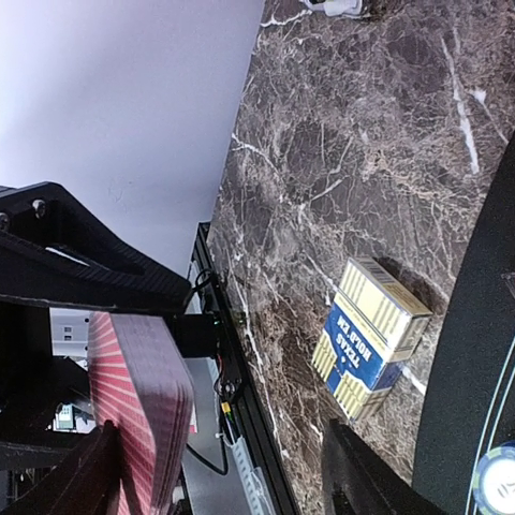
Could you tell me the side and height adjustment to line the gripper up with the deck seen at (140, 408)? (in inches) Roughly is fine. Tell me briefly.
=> 1 inch left and 1 inch up, then it's aligned.
